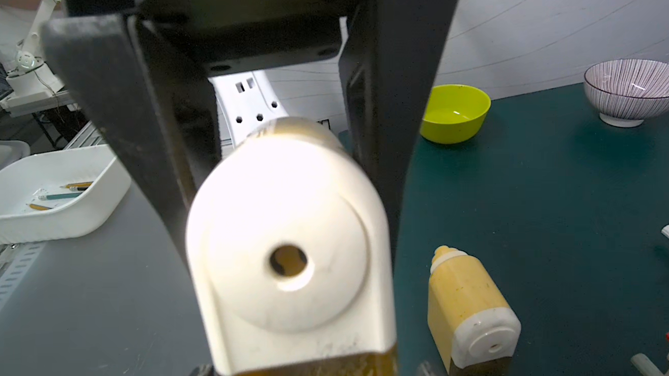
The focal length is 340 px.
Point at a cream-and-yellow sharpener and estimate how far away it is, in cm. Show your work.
Location: (288, 227)
Edge pixels: (199, 304), (391, 274)
Size in pixels = sqrt((391 - 199)^2 + (304 - 274)^2) = 194 px
Real size ≈ 4.3 cm
Distance from the camera = focal length * real size / size in pixels = 340 * 4.3 / 194 = 7.5 cm
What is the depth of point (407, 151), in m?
0.089
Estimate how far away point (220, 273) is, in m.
0.072
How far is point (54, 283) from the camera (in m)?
0.469
